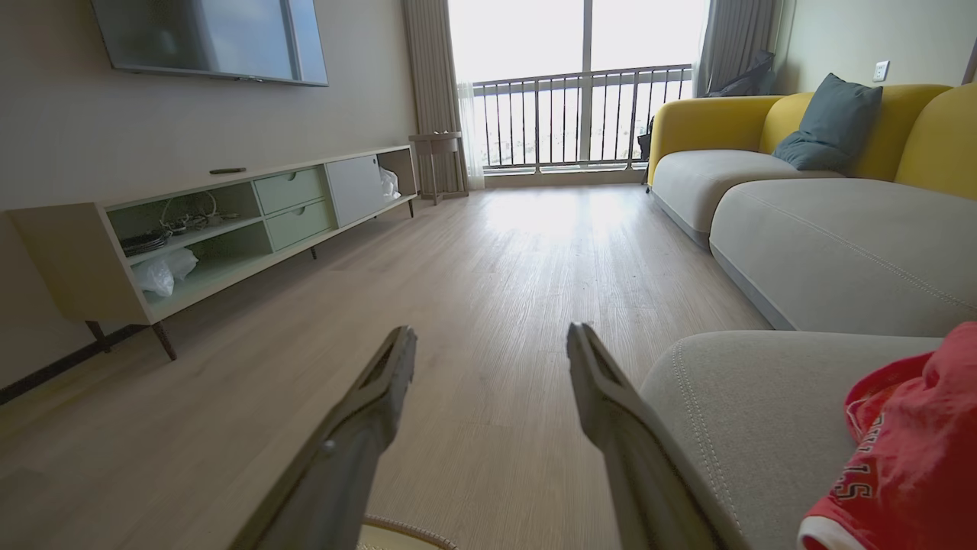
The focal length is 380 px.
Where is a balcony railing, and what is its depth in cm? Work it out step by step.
Location: (537, 134)
Edges: (581, 73), (589, 166)
Apparent size = √((589 − 581)² + (166 − 73)²) = 93 px
Real size ≈ 74.8 cm
Distance from the camera = focal length × real size ÷ apparent size = 380 × 74.8 ÷ 93 = 305.6 cm
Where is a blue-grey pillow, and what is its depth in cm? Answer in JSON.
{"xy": [822, 147], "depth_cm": 131.4}
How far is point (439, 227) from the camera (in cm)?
236.3
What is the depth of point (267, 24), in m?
1.718
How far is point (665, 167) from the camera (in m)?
2.120
